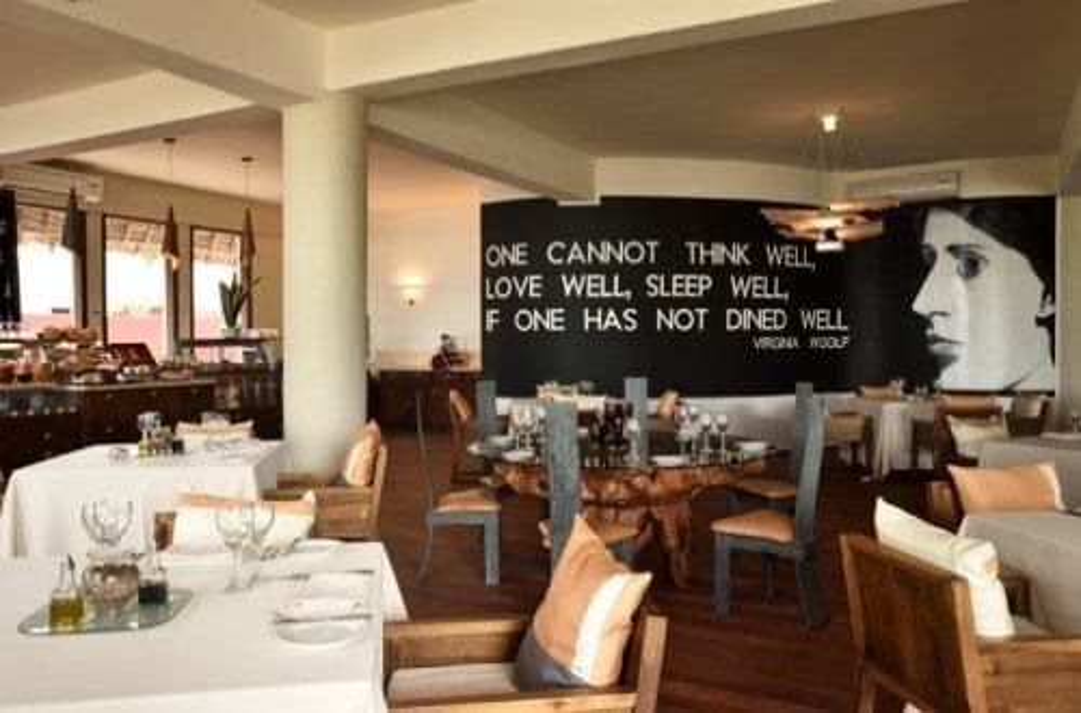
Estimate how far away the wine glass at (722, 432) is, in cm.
560.0
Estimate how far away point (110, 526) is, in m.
2.621
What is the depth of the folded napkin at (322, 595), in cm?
240.7
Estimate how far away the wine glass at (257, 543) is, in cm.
264.8
